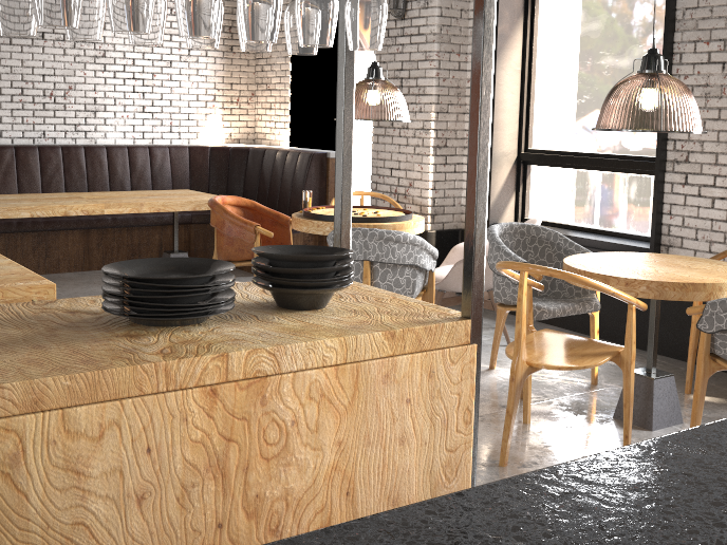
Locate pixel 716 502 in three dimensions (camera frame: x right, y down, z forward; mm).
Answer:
(422, 274, 1139)

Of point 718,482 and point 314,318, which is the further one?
point 314,318

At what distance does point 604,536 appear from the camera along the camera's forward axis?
1.04m

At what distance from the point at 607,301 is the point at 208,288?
4889 millimetres

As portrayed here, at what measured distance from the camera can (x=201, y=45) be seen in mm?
2231

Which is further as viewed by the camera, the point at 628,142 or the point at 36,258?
the point at 36,258

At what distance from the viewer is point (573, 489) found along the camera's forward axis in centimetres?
116

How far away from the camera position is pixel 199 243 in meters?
9.26

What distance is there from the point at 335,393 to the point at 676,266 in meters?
3.13

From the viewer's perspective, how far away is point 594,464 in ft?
4.10

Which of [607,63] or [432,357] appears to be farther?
[607,63]

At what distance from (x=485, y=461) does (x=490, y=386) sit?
3.89 feet

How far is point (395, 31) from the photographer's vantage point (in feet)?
25.3

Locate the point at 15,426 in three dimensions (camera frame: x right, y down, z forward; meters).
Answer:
(-0.62, 0.27, 1.67)

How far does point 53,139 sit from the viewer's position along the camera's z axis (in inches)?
365

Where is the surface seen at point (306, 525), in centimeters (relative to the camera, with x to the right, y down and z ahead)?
(-12, 55, 208)

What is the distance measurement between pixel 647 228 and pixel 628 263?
6.41 feet

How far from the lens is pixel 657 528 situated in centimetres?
106

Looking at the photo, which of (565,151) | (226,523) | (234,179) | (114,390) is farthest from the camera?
(234,179)

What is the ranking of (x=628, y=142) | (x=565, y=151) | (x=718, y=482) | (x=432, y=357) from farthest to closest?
(x=565, y=151)
(x=628, y=142)
(x=432, y=357)
(x=718, y=482)

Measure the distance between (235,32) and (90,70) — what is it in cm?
170

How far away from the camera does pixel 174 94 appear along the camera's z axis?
9924 millimetres

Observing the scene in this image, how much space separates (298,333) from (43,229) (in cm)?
684
